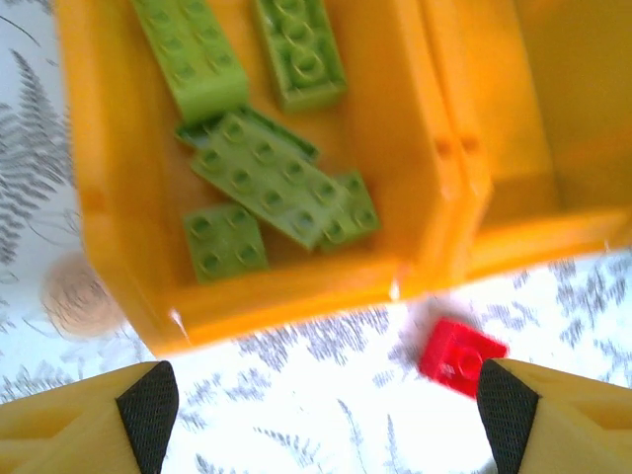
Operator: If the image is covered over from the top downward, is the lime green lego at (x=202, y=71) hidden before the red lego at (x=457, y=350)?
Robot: yes
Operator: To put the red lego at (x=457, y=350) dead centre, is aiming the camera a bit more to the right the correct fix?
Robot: yes
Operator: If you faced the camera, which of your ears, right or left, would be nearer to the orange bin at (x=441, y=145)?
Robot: left
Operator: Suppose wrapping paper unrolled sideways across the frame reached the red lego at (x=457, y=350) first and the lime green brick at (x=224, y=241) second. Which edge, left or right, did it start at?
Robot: right
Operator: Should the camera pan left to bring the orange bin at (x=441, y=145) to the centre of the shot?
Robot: no
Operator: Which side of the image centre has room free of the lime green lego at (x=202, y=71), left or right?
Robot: right
